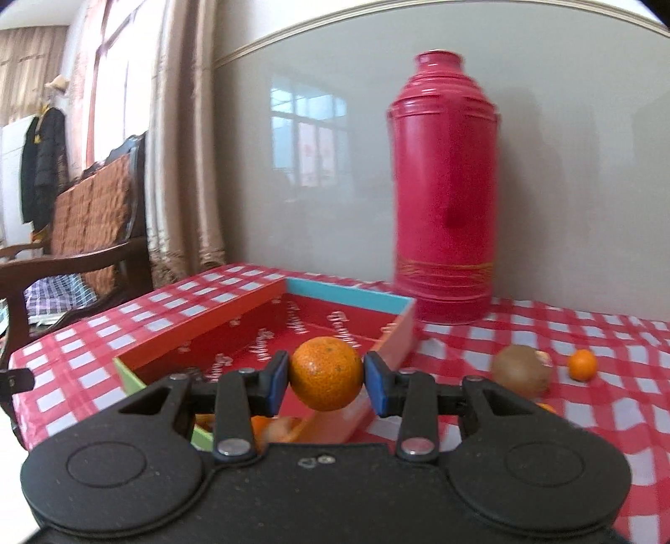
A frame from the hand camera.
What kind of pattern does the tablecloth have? Red and white checks
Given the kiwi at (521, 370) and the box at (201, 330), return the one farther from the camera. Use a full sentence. As for the kiwi at (521, 370) and the box at (201, 330), the farther away is the box.
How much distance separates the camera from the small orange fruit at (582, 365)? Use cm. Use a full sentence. The range from the camera to the small orange fruit at (582, 365) is 22.8 cm.
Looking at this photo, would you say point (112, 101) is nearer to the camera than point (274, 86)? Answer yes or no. no
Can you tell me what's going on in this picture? A black gripper is holding an orange in front of an open box on a covered table, with more fruit and a tall reddish-pink flask nearby.
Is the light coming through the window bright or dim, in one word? Bright
